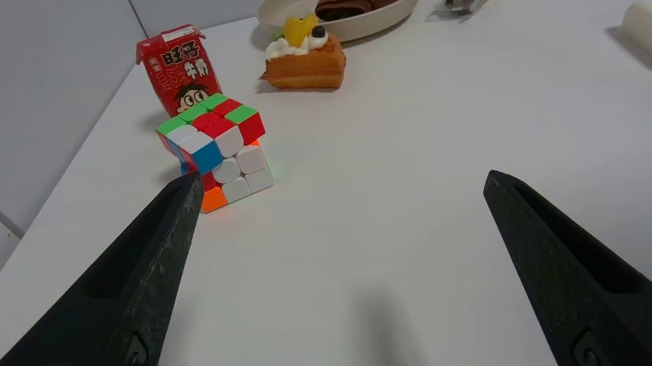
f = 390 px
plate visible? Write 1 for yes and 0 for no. 1
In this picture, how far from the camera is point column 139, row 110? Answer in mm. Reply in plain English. Around 422 mm.
